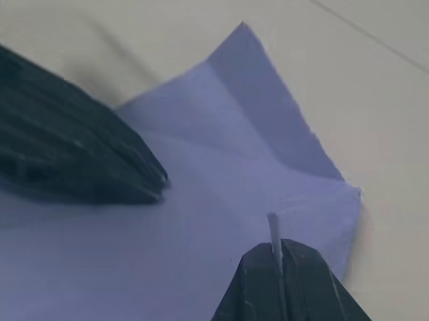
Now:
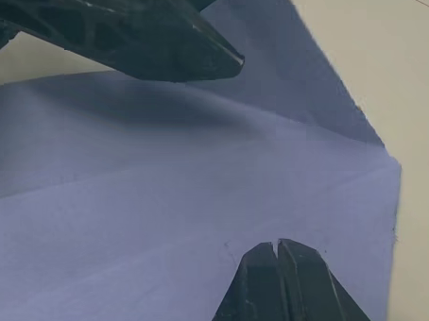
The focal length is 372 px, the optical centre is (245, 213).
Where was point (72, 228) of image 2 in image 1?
[5, 283]
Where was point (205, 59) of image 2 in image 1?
moved
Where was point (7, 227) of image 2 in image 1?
out of view
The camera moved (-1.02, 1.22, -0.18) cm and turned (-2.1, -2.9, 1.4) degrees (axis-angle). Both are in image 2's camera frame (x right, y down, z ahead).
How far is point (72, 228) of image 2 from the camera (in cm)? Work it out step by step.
Match in image 1: (5, 283)
Lens distortion: too large to triangulate
Estimated depth ≈ 10.3 cm
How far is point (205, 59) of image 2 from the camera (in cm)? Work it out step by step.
Match in image 1: it moved, so can't triangulate
Estimated depth ≈ 10.3 cm
